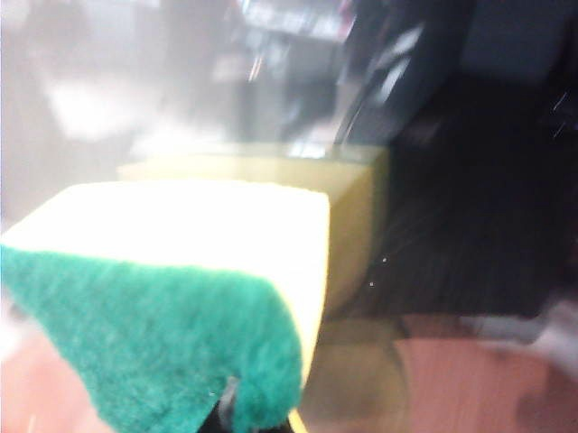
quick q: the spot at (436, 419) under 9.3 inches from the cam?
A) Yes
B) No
B
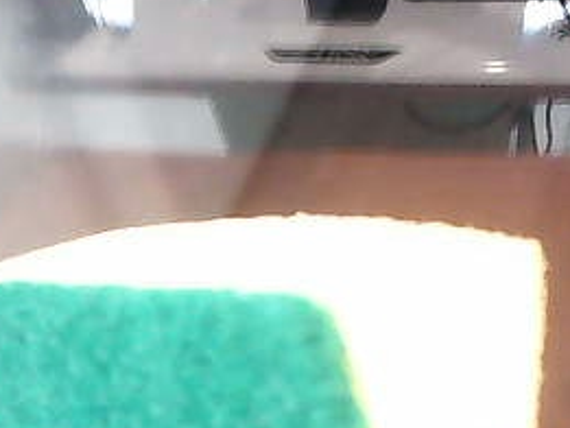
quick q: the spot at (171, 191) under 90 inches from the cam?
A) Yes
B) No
A
